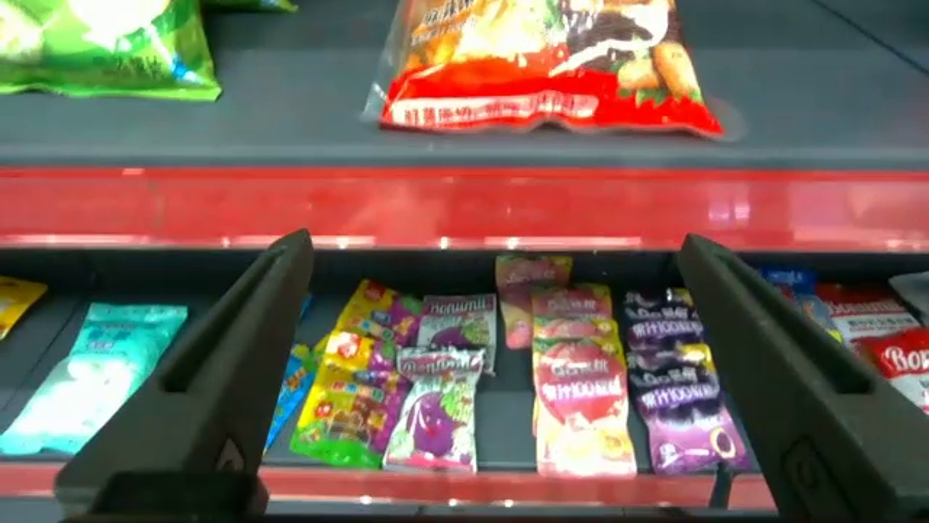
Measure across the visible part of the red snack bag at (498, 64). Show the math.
Physical size ≈ 15.9 cm
Endpoints: (387, 62), (692, 68)
Apparent size = √((692 − 387)² + (68 − 62)²) = 305 px
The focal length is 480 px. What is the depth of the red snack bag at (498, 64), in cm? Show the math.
Distance = focal length × physical size / apparent size = 480 × 15.9 / 305 = 25.0 cm
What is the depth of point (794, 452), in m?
0.084
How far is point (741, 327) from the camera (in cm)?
9.9
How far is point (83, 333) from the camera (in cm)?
63.6
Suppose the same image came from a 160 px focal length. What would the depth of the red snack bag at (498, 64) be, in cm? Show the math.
Distance = focal length × physical size / apparent size = 160 × 15.9 / 305 = 8.3 cm
